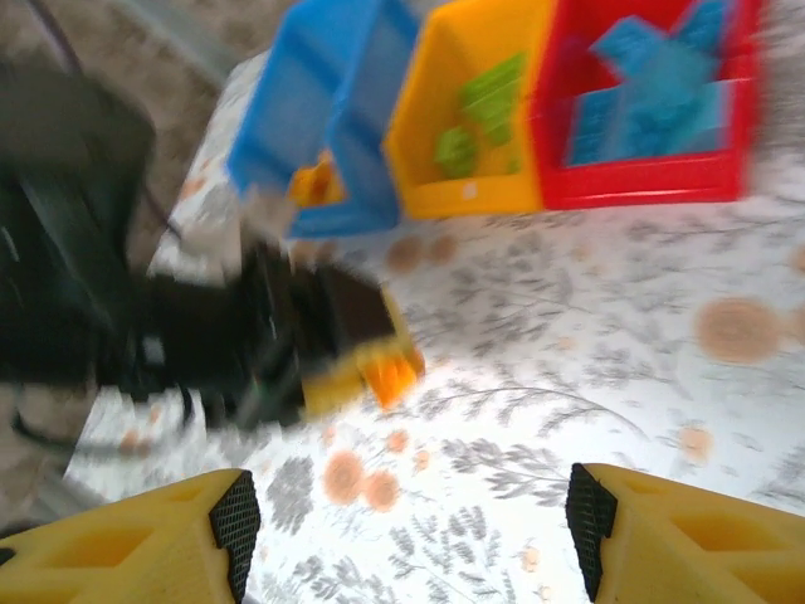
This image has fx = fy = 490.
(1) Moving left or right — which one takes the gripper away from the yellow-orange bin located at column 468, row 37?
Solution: Left
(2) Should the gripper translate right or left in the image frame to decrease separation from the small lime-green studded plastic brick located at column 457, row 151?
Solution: Right
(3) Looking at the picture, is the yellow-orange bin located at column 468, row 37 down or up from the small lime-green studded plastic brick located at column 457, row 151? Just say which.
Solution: Up
